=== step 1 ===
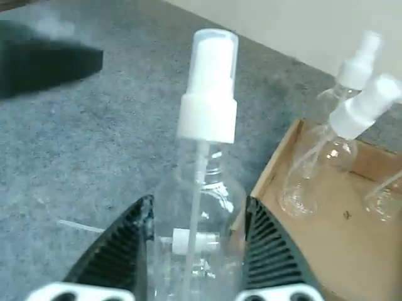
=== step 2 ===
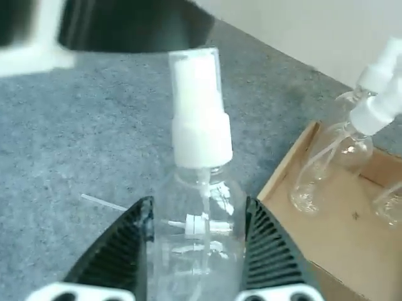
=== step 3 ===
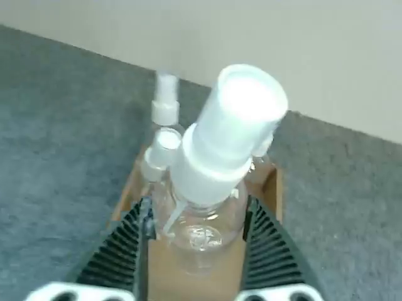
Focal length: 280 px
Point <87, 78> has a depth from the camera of 17.1 inches.
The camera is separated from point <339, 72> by 14.1 inches.
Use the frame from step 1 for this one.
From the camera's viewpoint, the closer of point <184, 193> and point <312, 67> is point <184, 193>.
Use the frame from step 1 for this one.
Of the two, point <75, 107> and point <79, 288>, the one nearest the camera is point <79, 288>.
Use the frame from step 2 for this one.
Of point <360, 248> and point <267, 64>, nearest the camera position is point <360, 248>.
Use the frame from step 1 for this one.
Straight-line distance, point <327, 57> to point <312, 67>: 1.0 inches.
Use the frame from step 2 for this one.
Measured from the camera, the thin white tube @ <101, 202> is 10.2 inches away.
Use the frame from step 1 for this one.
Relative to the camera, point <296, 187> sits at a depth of 11.2 inches.
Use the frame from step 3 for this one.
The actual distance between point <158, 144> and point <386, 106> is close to 12.7 inches.
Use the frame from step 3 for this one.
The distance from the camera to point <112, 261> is 3.4 inches.
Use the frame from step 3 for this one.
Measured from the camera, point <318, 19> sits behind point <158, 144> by 5.5 inches.
